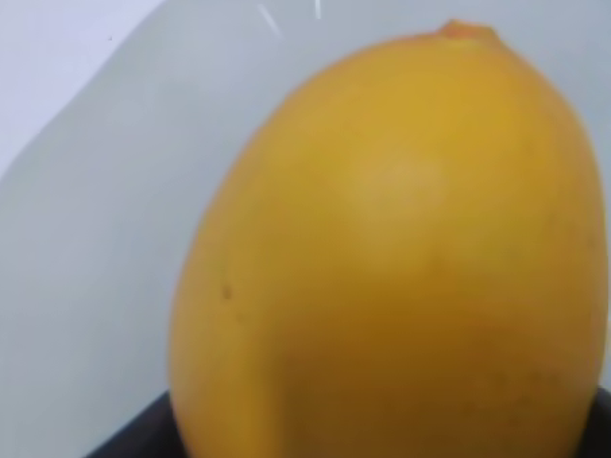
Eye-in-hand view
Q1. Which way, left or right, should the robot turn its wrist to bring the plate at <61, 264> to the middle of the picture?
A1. left

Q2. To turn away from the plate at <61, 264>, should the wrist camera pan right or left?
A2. right

